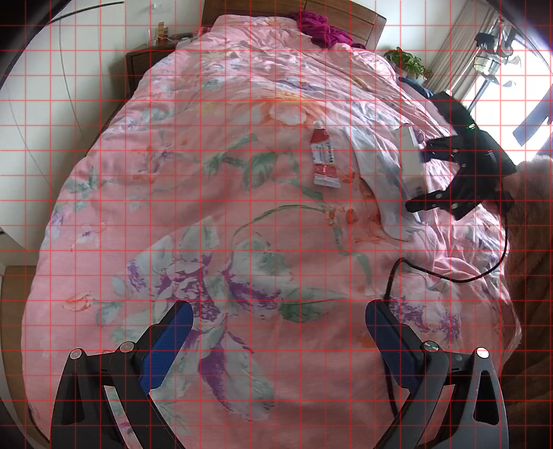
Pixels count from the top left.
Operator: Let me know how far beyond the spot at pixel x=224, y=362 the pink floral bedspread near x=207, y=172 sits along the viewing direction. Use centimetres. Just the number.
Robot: 9.8
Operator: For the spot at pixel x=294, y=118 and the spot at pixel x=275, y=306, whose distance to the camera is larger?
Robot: spot at pixel x=294, y=118
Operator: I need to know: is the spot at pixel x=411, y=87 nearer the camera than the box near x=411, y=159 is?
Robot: No
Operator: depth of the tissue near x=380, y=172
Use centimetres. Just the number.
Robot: 20.2
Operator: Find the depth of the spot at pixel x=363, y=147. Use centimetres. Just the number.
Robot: 21.5
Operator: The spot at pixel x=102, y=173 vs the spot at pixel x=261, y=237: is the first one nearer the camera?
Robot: No
